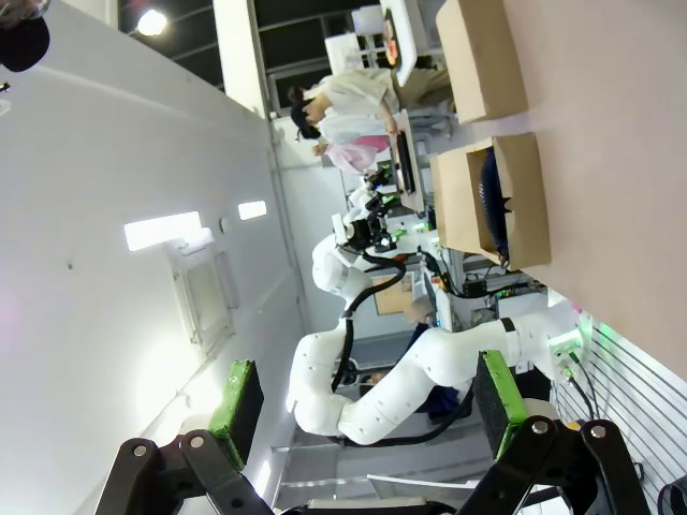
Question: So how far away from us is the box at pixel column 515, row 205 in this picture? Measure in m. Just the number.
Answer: 0.64

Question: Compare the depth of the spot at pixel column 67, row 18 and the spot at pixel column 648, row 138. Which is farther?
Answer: spot at pixel column 67, row 18

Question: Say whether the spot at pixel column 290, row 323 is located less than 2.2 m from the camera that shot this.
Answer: no

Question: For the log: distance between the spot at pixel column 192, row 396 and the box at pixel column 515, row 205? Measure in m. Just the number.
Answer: 2.36

